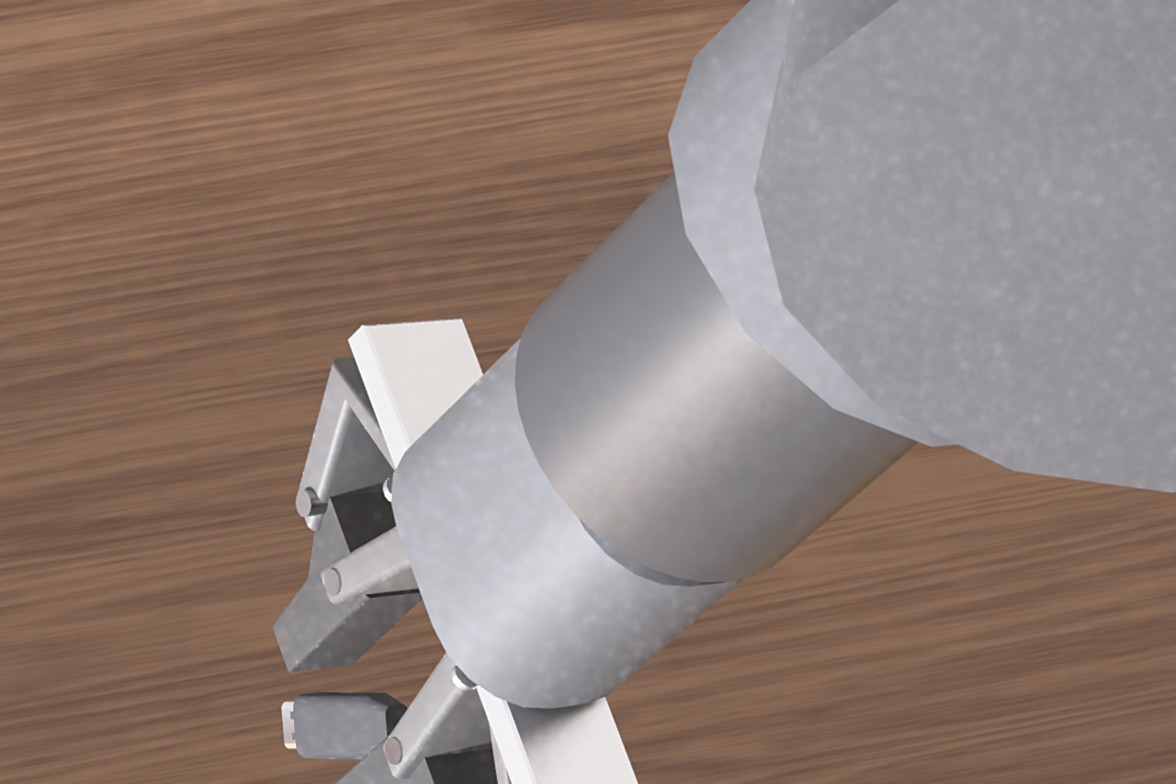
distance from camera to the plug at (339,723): 2.9 ft.
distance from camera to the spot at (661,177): 8.0 ft.
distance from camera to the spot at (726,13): 8.2 ft.
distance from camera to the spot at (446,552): 2.7 ft.
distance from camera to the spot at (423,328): 2.8 ft.
